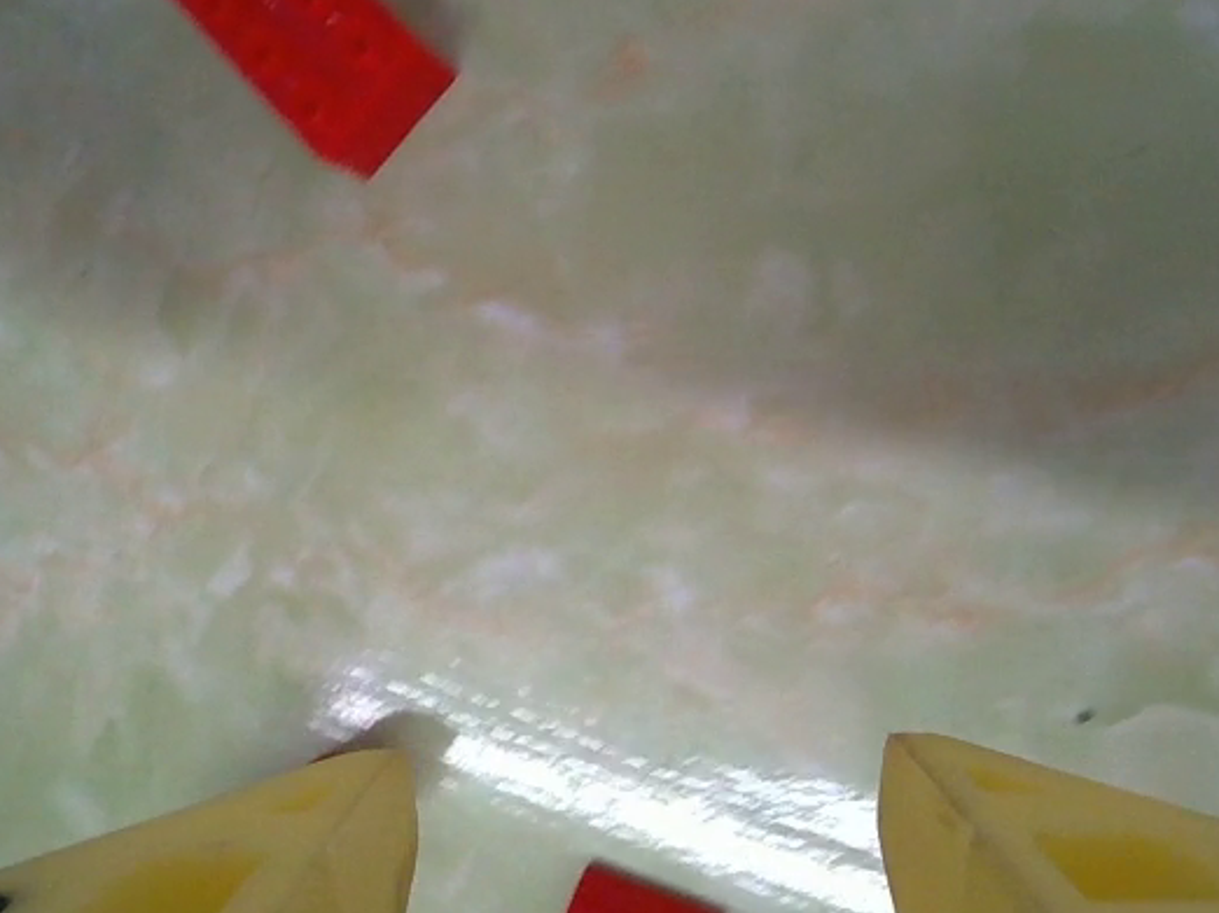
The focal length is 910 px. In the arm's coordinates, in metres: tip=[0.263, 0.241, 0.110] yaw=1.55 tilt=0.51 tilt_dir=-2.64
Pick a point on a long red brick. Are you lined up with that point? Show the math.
Long red brick: pixel (300, 19)
Where the gripper would land: (769, 608)
Gap right in the picture: about -0.089 m
Gap up in the picture: about 0.122 m
Picture right, in the arm's axes = (cos(yaw), sin(yaw)) = (cos(1.55), sin(1.55)) = (0.021, 1.000)
Picture up, in the arm's axes = (-sin(yaw), cos(yaw)) = (-1.000, 0.021)
Move = gap right * picture right + gap up * picture up = -0.089 * (0.021, 1.000) + 0.122 * (-1.000, 0.021) = (-0.124, -0.086) m
New position = tip + move = (0.263, 0.241) + (-0.124, -0.086) = (0.139, 0.155) m
Length of the move = sqrt((-0.124)^2 + (-0.086)^2) = 0.151 m
Lined up (within 0.02 m)? 0.151 >= 0.02, so no
